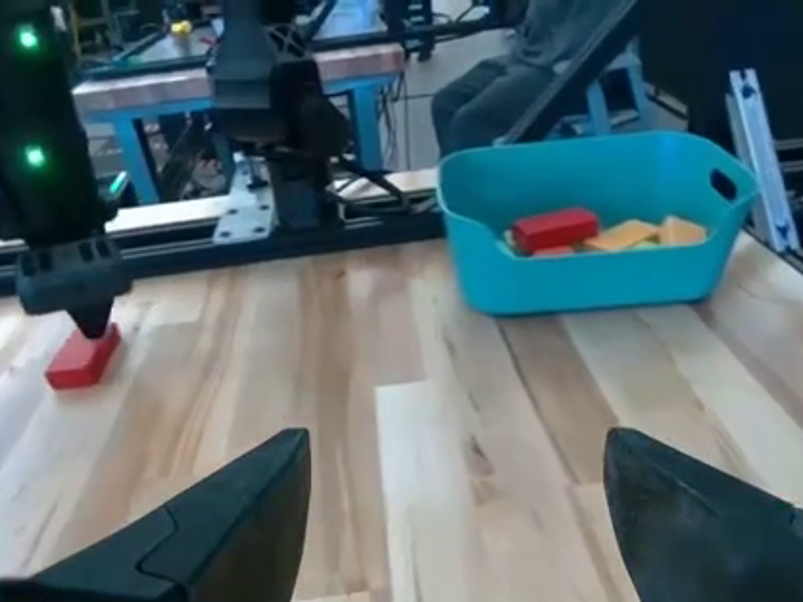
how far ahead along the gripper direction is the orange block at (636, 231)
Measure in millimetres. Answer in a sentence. Only counting the approach direction, the orange block at (636, 231) is forward of the fingertip plane by 395 mm.
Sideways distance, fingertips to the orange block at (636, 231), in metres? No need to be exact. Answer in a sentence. With respect to the gripper tips, the lateral displacement of the orange block at (636, 231) is 0.17 m right.
